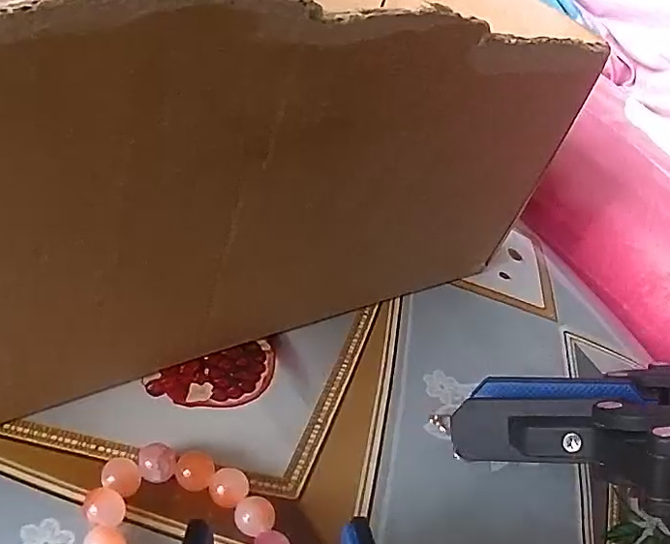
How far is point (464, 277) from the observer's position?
0.829 ft

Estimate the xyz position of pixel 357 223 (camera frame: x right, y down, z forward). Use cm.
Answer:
(0.7, -1.4, 17.4)

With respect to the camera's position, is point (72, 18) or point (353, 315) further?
point (353, 315)

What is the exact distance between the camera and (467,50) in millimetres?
146

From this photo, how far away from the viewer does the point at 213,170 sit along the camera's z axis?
0.411 ft

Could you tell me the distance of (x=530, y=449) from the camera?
5.97 inches

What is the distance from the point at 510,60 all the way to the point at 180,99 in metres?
0.099

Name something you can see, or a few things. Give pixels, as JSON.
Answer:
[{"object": "pink bead bracelet", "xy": [255, 515]}]

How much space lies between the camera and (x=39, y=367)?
0.431ft

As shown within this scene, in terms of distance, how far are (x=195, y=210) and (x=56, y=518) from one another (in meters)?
0.081

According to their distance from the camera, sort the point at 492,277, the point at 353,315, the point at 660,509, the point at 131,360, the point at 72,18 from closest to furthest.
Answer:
1. the point at 72,18
2. the point at 660,509
3. the point at 131,360
4. the point at 353,315
5. the point at 492,277

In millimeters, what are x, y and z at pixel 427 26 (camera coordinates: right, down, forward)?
(22, -58, 131)

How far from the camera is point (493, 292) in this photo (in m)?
0.252

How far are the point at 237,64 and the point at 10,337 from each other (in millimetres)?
77

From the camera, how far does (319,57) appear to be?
119mm

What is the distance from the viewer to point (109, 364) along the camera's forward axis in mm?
149

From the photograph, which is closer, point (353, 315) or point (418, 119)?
point (418, 119)

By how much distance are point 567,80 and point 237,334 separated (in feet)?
0.457
